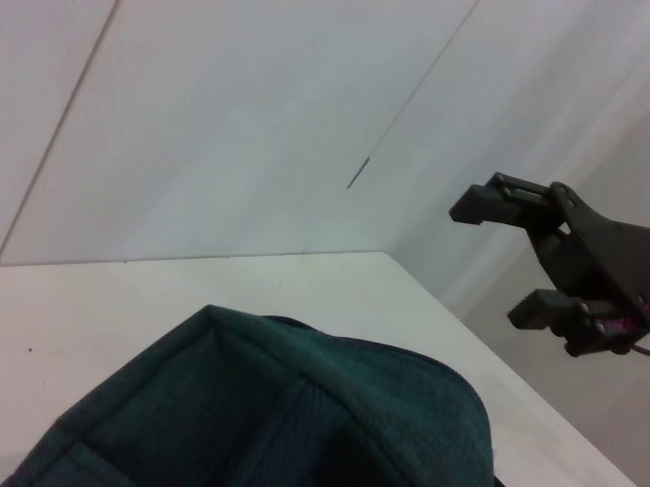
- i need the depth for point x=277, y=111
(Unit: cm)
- 51.9 centimetres
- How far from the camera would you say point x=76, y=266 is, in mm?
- 483 millimetres
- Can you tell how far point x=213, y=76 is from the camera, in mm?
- 445 millimetres
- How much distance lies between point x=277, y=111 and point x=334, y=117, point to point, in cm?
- 8.1 centimetres
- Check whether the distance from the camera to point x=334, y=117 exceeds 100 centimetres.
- No
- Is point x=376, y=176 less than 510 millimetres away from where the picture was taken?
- No
